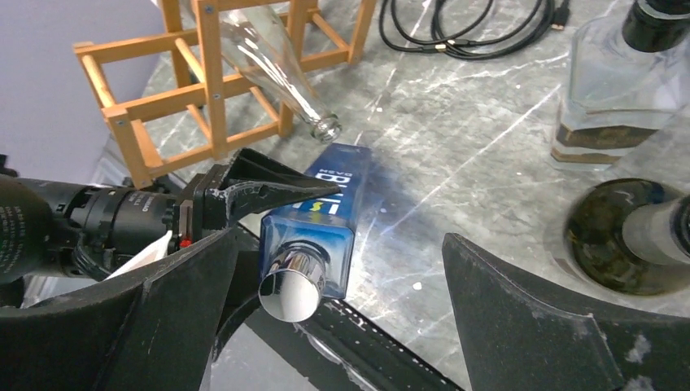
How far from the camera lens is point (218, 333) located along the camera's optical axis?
204 mm

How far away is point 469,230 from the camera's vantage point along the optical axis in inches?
16.79

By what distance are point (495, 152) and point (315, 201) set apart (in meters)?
0.27

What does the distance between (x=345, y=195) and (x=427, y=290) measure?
0.742ft

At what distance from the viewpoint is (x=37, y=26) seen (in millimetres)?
570

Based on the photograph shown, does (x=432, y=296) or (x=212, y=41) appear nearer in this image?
(x=212, y=41)

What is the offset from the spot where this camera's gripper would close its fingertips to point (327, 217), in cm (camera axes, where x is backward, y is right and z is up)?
(-7.9, -1.0, 0.3)

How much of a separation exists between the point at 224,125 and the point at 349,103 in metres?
0.18

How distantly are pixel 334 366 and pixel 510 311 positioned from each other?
1.438 ft

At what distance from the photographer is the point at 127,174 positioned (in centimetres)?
70.8

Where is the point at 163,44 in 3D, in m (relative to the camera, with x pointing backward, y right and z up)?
(-0.446, -0.240, 0.190)

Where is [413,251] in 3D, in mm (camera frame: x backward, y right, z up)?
(-451, 80, -73)

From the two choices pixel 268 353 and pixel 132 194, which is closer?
pixel 132 194

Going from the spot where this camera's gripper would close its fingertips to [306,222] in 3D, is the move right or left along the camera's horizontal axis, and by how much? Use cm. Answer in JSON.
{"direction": "left", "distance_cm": 2.2}

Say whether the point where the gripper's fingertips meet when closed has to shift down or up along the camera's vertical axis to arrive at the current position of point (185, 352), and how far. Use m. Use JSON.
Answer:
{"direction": "down", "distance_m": 0.029}

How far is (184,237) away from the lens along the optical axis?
0.18 m

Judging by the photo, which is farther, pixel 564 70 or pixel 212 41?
pixel 564 70

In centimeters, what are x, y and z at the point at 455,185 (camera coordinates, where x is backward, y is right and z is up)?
(-44.0, 13.0, 1.1)

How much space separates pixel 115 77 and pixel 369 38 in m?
0.53

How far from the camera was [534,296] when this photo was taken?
8.0 cm

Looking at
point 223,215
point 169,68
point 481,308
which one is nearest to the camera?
point 481,308

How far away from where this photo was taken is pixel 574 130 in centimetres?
26.1

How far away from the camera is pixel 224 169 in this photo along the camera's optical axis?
0.670ft

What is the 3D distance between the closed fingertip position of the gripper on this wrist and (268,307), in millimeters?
74

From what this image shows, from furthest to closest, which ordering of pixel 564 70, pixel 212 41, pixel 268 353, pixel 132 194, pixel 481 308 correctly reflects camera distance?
pixel 268 353, pixel 564 70, pixel 212 41, pixel 132 194, pixel 481 308

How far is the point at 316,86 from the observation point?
0.55 metres

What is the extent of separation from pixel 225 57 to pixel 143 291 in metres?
0.37
